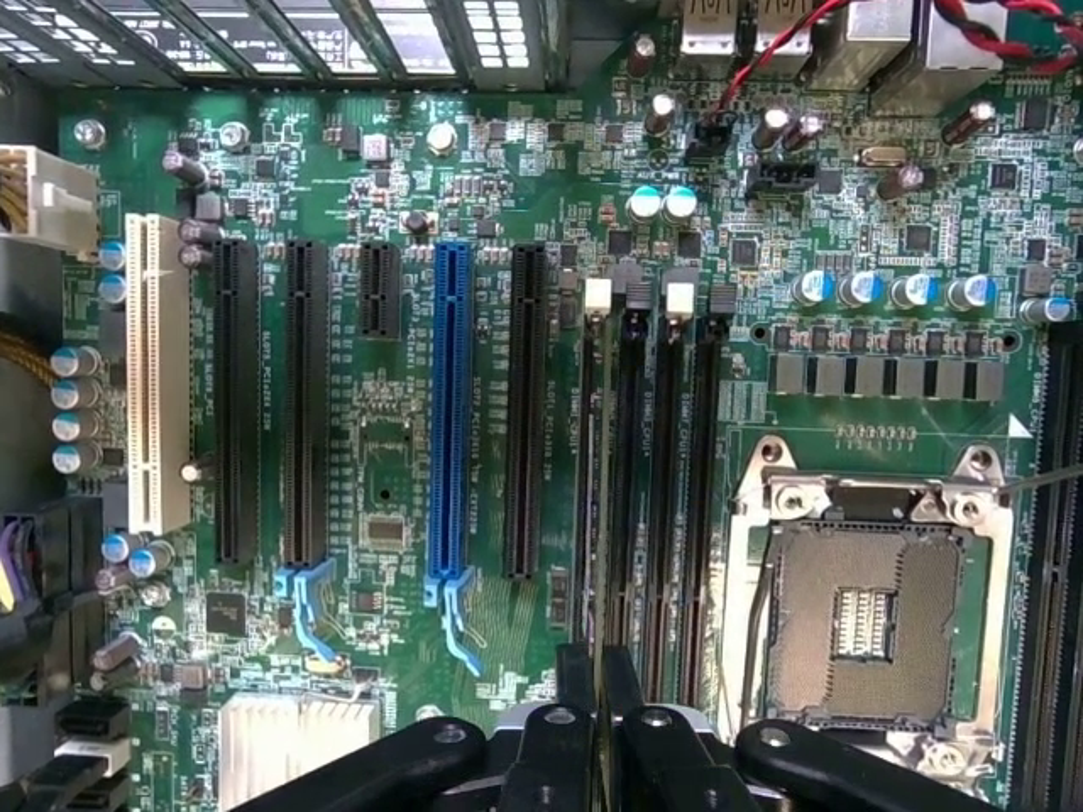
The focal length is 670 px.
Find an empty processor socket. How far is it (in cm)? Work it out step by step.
Pixel: (872, 592)
Edges: (867, 726), (874, 525)
Apparent size = √((874 - 867)² + (726 - 525)²) = 201 px
Physical size ≈ 5.8 cm
Distance from the camera = focal length × physical size / apparent size = 670 × 5.8 / 201 = 19.3 cm
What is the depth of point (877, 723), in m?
0.186
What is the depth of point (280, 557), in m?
0.195
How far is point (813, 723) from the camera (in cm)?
18.7
